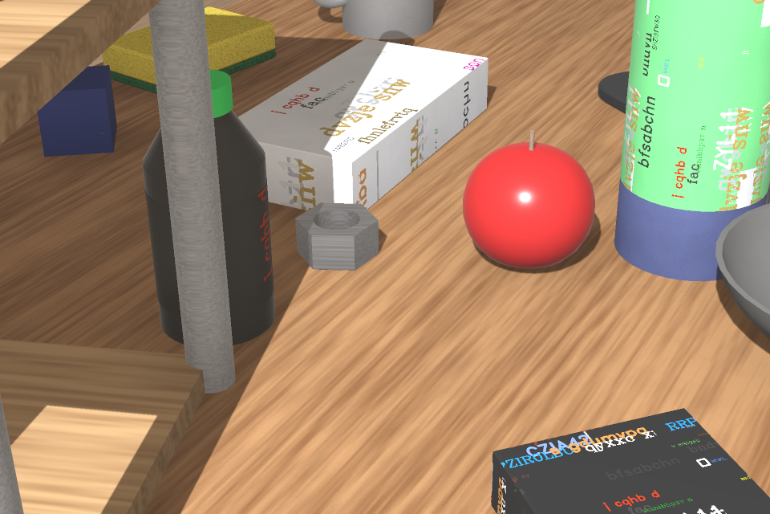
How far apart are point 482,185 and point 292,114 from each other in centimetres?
16.7

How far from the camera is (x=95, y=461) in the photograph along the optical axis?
1.572 ft

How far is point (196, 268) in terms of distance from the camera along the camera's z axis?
51.1cm

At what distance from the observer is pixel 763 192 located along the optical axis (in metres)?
0.62

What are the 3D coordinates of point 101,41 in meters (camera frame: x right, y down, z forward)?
(-0.093, -0.071, 0.397)

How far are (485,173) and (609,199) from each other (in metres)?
0.12

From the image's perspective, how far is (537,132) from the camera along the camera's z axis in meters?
0.80

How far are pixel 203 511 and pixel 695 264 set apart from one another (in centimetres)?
28.9

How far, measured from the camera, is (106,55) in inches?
34.97

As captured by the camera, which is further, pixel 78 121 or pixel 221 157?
pixel 78 121

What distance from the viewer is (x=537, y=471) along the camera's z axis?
1.469 feet

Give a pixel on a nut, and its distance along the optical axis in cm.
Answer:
(337, 236), 62.9 cm

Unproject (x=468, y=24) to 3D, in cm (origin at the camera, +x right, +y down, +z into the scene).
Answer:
(6.9, -19.2, 100.2)

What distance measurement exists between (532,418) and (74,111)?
0.39m

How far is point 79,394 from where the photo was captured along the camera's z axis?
519 mm

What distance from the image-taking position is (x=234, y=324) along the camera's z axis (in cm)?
57.1

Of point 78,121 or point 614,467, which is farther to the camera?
point 78,121

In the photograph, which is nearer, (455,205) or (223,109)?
(223,109)

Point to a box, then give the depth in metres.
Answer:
(364, 121), 0.720 metres
